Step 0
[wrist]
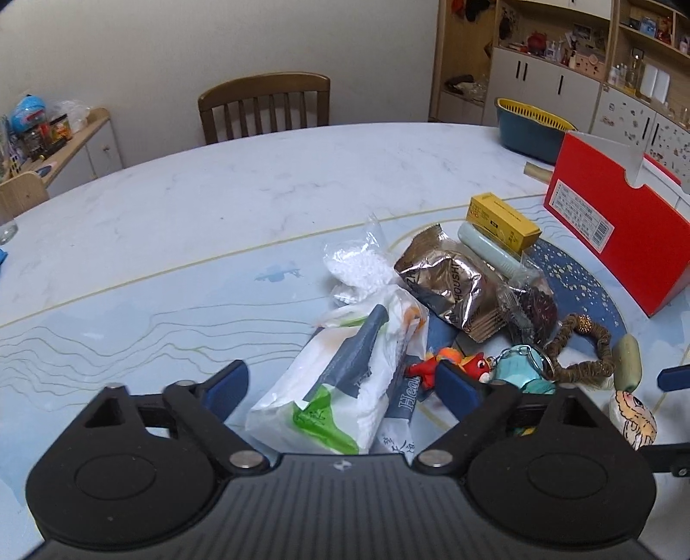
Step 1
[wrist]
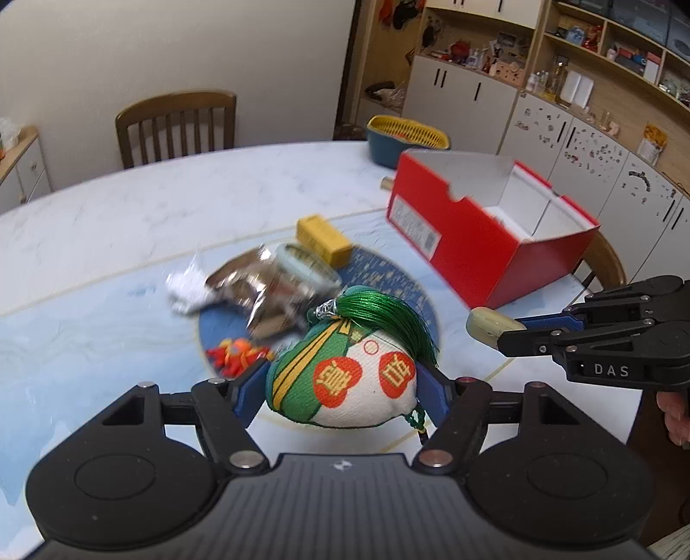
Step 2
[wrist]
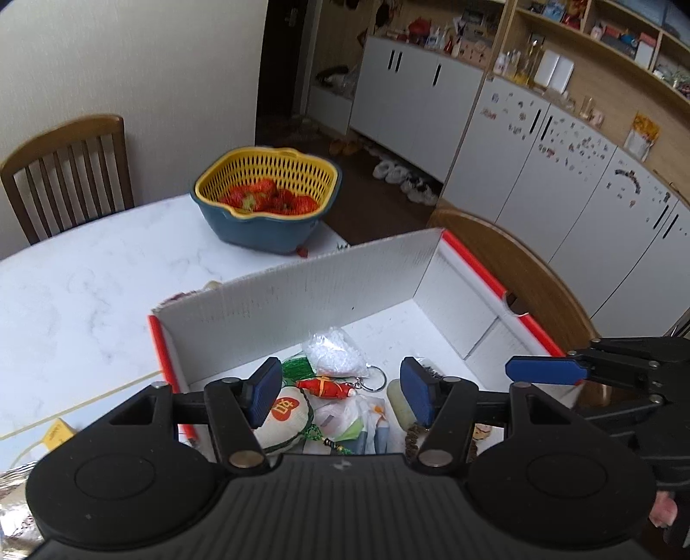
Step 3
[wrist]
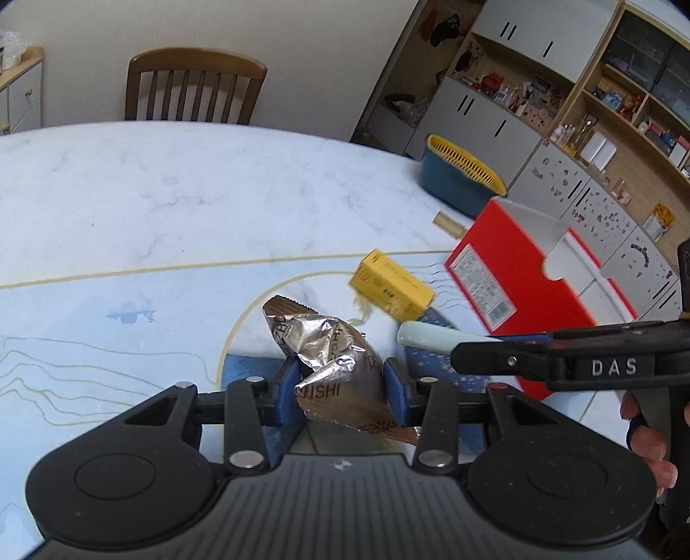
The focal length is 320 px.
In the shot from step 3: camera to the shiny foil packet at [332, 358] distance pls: 0.142 meters
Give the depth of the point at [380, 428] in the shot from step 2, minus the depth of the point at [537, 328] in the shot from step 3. -0.055 meters
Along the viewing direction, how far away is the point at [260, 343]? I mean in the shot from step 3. 0.223 meters
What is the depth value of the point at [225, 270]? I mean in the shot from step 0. 0.258 meters
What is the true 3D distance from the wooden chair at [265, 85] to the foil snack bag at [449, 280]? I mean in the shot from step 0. 1.017 meters
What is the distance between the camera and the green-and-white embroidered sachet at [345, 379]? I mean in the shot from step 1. 0.127 meters
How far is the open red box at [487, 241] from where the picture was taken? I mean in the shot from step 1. 0.312 meters
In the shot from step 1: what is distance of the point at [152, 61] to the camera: 0.775 meters
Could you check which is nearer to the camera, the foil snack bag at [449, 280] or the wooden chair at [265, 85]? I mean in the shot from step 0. the foil snack bag
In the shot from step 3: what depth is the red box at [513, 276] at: 0.306 meters
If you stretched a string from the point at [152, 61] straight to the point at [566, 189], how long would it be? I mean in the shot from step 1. 2.203 meters
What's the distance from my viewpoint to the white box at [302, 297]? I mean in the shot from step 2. 0.272 meters
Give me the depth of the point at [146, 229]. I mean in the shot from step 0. 0.305 meters
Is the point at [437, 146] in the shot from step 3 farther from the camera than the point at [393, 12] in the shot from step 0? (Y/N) N
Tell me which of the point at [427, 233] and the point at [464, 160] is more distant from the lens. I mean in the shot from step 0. the point at [464, 160]
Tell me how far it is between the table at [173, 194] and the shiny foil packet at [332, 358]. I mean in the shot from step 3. 0.259 meters
